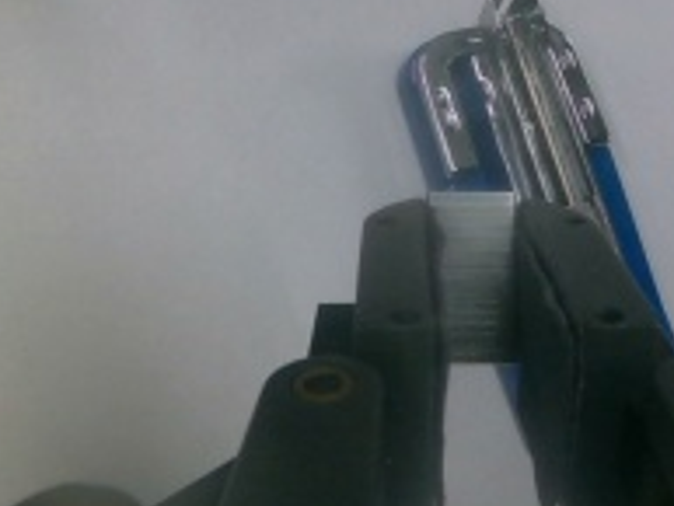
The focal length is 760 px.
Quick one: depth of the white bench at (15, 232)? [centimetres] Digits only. 22.3
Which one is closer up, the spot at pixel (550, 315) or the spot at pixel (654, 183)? spot at pixel (550, 315)
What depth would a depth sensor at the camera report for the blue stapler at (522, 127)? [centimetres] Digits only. 20.9
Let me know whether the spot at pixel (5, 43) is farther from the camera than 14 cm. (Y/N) Y.
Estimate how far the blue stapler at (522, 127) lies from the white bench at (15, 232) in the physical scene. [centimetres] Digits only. 14.6
